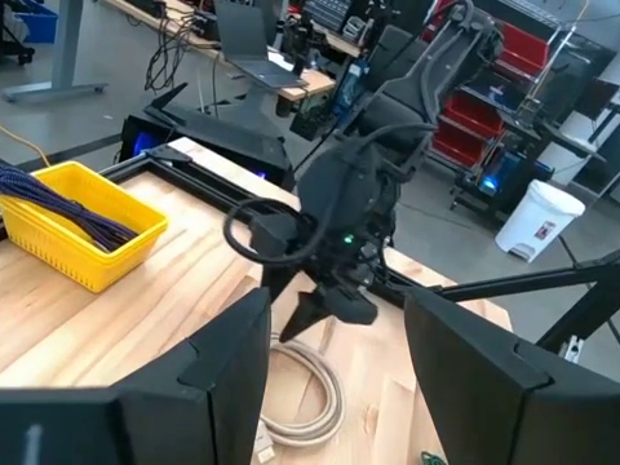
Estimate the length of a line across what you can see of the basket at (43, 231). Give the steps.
Physical size ≈ 12.4 cm
Edge pixels: (49, 263), (102, 177)
Size in pixels = √((102 - 49)² + (263 - 177)²) = 101 px
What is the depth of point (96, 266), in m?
0.44
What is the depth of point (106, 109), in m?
2.76
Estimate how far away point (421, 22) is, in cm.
378.9
